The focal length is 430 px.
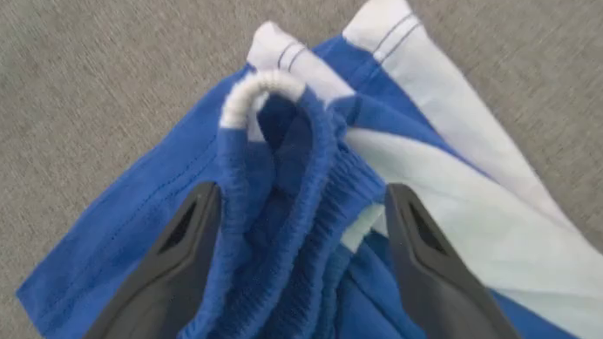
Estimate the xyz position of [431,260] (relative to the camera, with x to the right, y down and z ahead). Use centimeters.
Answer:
(2.5, 1.7, 8.2)

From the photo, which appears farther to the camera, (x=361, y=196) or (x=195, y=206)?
(x=361, y=196)

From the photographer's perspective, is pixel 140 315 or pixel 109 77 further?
pixel 109 77

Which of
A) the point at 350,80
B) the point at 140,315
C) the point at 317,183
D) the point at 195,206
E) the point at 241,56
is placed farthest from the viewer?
the point at 241,56

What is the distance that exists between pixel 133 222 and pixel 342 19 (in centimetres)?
11.9

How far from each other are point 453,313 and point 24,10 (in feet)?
0.77

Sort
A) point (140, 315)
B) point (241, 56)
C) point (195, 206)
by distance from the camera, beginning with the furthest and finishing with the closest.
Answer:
point (241, 56) > point (195, 206) > point (140, 315)

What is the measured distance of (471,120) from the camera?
15.2 cm

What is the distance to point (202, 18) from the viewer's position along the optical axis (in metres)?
0.19

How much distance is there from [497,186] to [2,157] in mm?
215

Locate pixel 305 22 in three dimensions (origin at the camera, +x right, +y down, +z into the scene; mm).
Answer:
(2, -64, 182)

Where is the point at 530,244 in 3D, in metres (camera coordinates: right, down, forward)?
(0.073, 0.024, 0.137)

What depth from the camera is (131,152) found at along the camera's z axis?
184 millimetres

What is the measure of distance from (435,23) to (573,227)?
0.314ft

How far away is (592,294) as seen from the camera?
13.3 centimetres

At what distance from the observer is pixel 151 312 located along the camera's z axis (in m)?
0.07

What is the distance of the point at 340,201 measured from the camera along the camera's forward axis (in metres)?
0.13

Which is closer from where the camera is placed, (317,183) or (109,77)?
(317,183)

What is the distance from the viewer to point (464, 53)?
0.572 feet

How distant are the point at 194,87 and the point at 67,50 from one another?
2.71 inches

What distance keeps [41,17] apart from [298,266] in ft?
0.58

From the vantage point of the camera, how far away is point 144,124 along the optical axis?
184 millimetres

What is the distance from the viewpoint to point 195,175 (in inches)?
6.25
